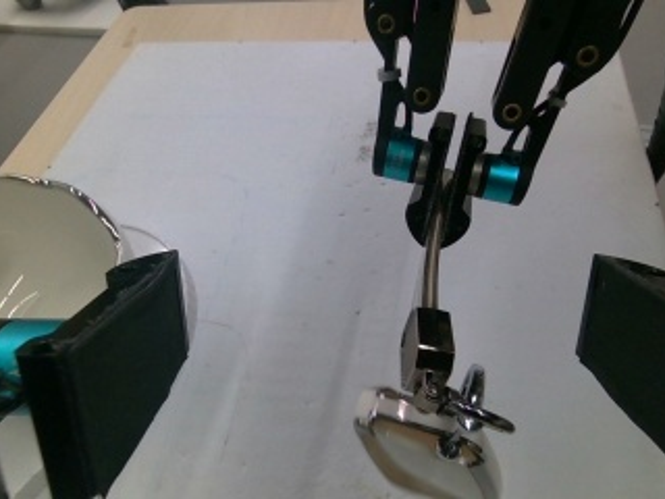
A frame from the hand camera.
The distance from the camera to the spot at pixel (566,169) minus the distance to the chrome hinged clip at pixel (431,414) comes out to 242 millimeters.
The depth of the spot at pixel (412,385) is 106 millimeters.
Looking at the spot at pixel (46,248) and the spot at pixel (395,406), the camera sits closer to the spot at pixel (395,406).
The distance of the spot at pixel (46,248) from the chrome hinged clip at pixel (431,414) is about 282 millimeters.
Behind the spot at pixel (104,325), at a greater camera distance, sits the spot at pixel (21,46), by 1828 millimeters.
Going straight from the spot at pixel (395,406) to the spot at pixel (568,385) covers 201 millimeters.
